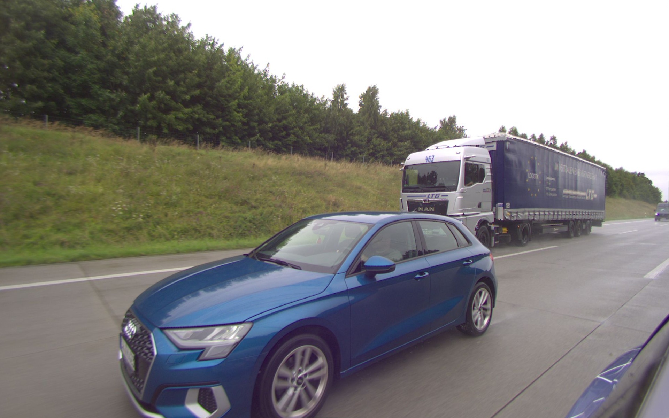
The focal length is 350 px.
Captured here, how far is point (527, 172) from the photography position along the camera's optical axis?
44.2 ft

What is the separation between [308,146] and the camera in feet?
150

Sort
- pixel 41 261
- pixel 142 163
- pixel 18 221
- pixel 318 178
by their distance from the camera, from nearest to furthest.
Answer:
pixel 41 261 → pixel 18 221 → pixel 142 163 → pixel 318 178

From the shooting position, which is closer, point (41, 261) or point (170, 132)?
point (41, 261)

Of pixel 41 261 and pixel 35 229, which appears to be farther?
pixel 35 229

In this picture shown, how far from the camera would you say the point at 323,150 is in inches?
1880

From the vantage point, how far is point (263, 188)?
2119 centimetres

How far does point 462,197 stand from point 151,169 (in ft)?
54.0

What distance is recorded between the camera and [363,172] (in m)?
33.8

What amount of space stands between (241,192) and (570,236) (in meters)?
17.6

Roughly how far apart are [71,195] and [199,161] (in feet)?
30.6

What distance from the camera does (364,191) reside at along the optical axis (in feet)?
92.7

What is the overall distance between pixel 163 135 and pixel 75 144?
14525mm

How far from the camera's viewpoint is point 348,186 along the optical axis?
90.9 ft

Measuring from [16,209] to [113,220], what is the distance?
2.95 metres

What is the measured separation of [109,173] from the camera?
55.1ft

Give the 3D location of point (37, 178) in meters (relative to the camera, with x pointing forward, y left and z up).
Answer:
(14.48, 12.24, 1.08)

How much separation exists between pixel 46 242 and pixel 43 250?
97.9 inches

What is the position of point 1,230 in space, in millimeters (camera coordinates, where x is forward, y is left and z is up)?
(11168, 10604, -792)

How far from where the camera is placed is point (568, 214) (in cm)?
1688

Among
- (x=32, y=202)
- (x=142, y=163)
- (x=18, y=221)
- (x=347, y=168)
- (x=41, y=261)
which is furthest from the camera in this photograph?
(x=347, y=168)

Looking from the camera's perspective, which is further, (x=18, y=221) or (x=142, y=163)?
(x=142, y=163)

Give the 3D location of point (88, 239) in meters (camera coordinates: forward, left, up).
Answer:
(12.05, 8.42, -1.15)
